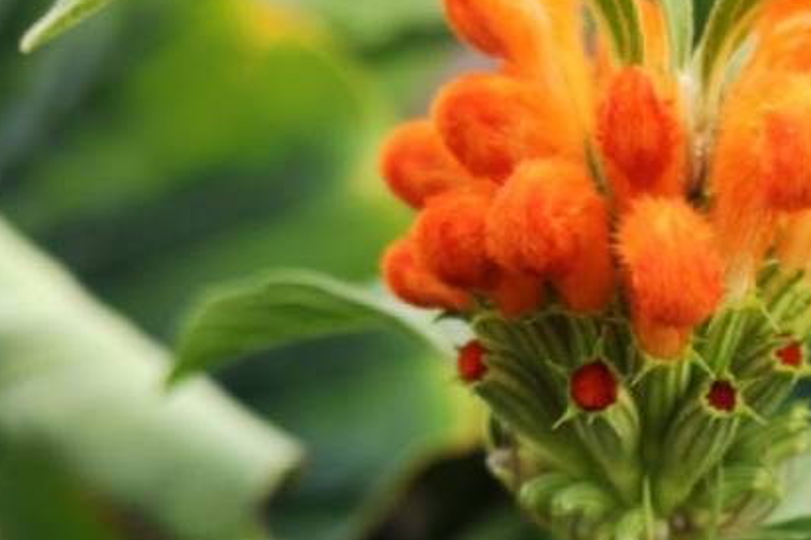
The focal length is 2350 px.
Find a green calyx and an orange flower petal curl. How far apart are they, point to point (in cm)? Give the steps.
Green calyx: at (648, 421), depth ≈ 18.6 cm
Orange flower petal curl: at (525, 24), depth ≈ 18.7 cm
Difference in the image plane ≈ 3.3 cm
Depth difference = 18.7 − 18.6 = 0.1 cm
Total distance = √(difference in the image plane² + depth difference²) = √(3.3² + 0.1²) = 3.3 cm
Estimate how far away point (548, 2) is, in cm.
18.9
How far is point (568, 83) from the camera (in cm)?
18.8
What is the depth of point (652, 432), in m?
0.187
